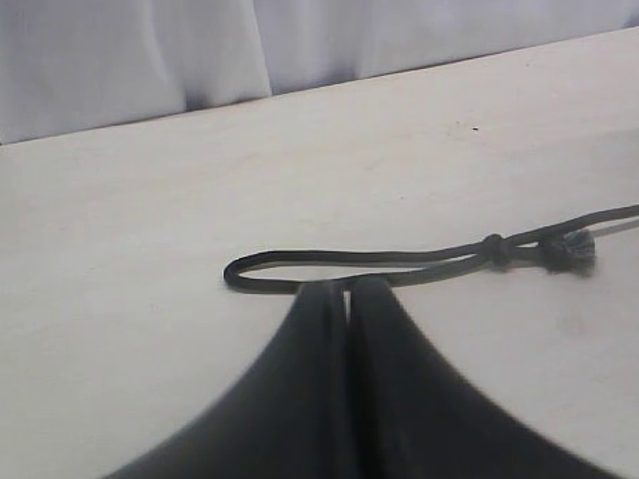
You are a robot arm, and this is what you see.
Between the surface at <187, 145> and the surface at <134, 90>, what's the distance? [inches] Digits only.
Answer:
3
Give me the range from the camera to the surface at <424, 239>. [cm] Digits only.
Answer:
44
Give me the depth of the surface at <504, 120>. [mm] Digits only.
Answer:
565
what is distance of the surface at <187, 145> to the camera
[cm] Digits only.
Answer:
59
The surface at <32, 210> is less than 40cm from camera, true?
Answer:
no
